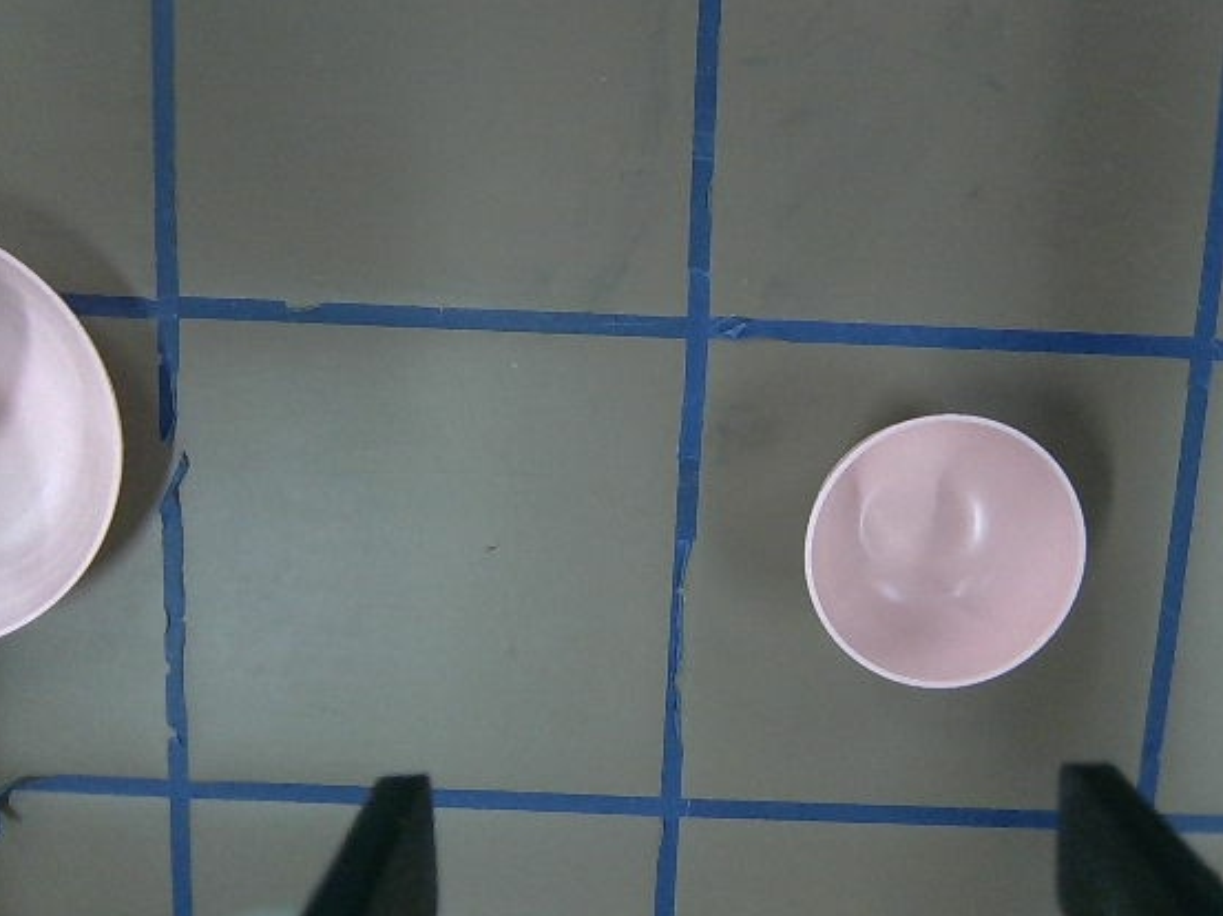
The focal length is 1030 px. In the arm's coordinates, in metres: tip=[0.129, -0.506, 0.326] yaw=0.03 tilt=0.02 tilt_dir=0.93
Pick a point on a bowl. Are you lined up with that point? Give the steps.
Bowl: pixel (947, 529)
Going straight down, the gripper lands at: (684, 486)
Error right in the picture: about 0.126 m
Error up in the picture: about -0.026 m
Picture right, in the arm's axes = (cos(yaw), sin(yaw)) = (cos(0.03), sin(0.03)) = (1.000, 0.030)
Picture up, in the arm's axes = (-sin(yaw), cos(yaw)) = (-0.030, 1.000)
Move = error right * picture right + error up * picture up = 0.126 * (1.000, 0.030) + (-0.026) * (-0.030, 1.000) = (0.127, -0.022) m
Target = tip + move = (0.129, -0.506) + (0.127, -0.022) = (0.256, -0.528) m
Length of the move = sqrt(0.127^2 + (-0.022)^2) = 0.129 m
Lined up (within 0.02 m)? 0.129 >= 0.02, so no
